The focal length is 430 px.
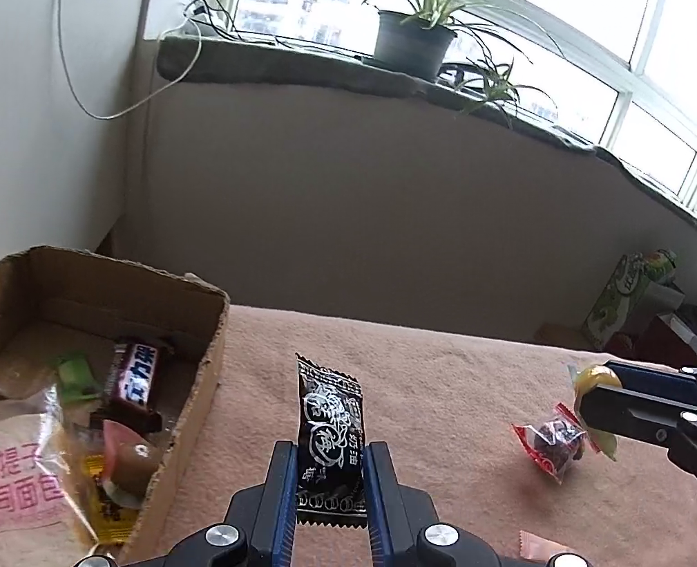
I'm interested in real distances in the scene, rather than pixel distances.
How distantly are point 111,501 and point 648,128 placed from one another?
220.8 cm

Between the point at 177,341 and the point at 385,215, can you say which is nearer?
the point at 177,341

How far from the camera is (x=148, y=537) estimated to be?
0.134m

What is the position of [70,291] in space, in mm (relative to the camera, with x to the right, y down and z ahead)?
(-191, -1, 249)

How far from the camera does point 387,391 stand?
11.64 inches

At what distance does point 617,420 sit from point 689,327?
3.439ft

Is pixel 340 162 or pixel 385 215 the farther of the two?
pixel 385 215

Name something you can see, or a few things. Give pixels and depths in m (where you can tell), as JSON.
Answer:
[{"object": "cardboard box", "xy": [195, 411]}, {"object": "chocolate bar", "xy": [134, 375], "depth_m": 0.212}]

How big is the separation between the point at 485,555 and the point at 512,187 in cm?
80.4

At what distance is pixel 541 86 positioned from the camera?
1416 millimetres

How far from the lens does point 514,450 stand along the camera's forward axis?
0.277 m

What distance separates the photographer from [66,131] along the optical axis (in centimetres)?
40.0

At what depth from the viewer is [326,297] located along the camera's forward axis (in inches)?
33.22

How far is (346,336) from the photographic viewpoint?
13.18 inches

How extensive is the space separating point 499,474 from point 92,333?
299mm

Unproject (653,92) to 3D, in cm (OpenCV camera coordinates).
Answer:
(134.8, -90.9, 139.4)

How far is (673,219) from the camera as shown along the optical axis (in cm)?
85.8

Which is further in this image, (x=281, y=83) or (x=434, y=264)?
(x=434, y=264)
